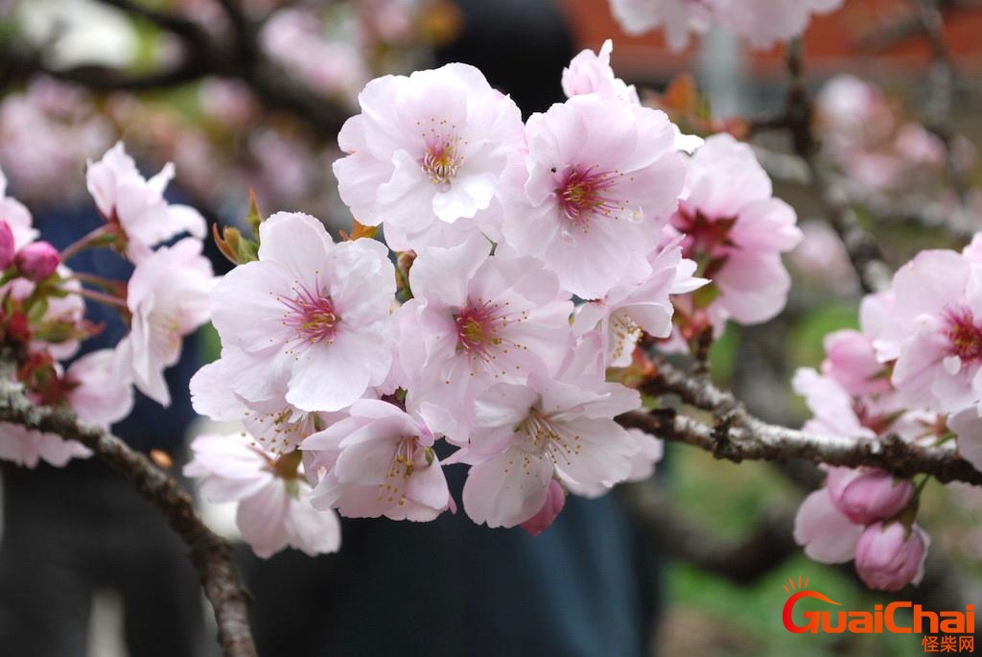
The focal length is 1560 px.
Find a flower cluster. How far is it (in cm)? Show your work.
Location: (476, 302)
Endpoints: (196, 475), (736, 146)
Span in pixels = √((736 - 196)² + (475 - 146)²) = 632 px
Real span ≈ 11.9 cm
Distance = focal length × real span / span in pixels = 1560 × 11.9 / 632 = 29.4 cm
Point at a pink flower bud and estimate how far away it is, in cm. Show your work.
Location: (874, 497)
Endpoints: (835, 504), (913, 488)
Span in pixels = √((913 - 835)² + (504 - 488)²) = 80 px
Real span ≈ 1.7 cm
Distance = focal length × real span / span in pixels = 1560 × 1.7 / 80 = 33.1 cm
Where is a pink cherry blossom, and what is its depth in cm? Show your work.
Location: (594, 191)
Endpoints: (564, 287), (622, 102)
Span in pixels = √((622 - 564)² + (287 - 102)²) = 194 px
Real span ≈ 3.6 cm
Distance = focal length × real span / span in pixels = 1560 × 3.6 / 194 = 28.9 cm
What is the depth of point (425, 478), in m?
0.30
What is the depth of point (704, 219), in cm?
35.0
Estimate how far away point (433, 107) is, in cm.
29.3
